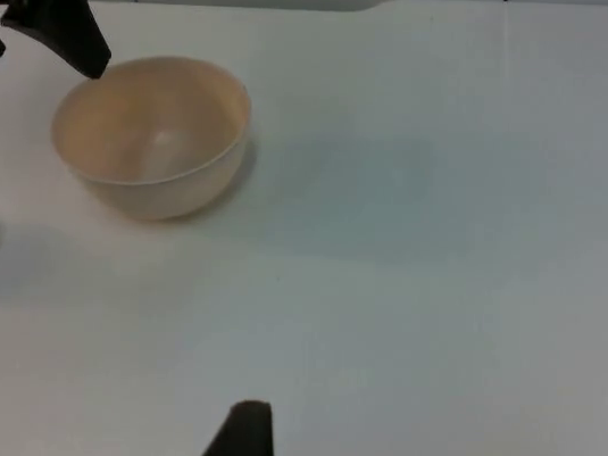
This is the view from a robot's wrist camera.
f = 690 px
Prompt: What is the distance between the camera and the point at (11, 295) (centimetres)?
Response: Estimated at 49.5 centimetres.

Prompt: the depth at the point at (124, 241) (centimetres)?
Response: It's 52.5 centimetres away.

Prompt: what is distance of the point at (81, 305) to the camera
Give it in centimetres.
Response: Maybe 48.6 centimetres.

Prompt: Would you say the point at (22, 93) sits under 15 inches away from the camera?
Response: no

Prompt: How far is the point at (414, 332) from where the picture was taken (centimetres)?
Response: It's roughly 45.9 centimetres from the lens.

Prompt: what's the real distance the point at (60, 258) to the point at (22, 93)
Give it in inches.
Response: ~8.6 inches

